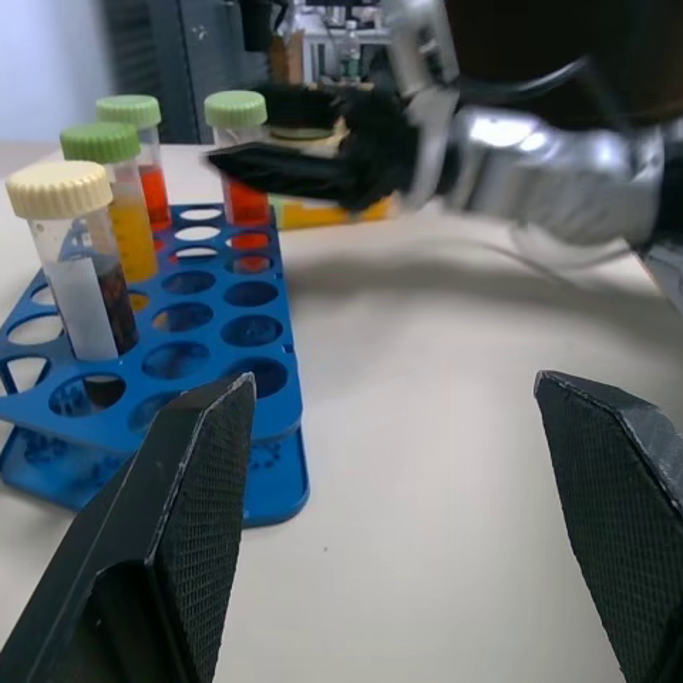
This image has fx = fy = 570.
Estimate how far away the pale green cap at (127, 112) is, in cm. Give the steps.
Real span ≈ 3.4 cm
Edge pixels: (97, 112), (160, 112)
Span in the image = 160 − 97 = 63 px
Distance = focal length × real span / span in the image = 570 × 3.4 / 63 = 30.8 cm
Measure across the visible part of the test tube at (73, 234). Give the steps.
Real span ≈ 7.9 cm
Edge pixels: (50, 164), (115, 357)
Span in the image = √((115 − 50)² + (357 − 164)²) = 204 px
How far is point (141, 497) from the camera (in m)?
0.066
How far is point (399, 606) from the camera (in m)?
0.193
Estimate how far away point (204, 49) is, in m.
1.052
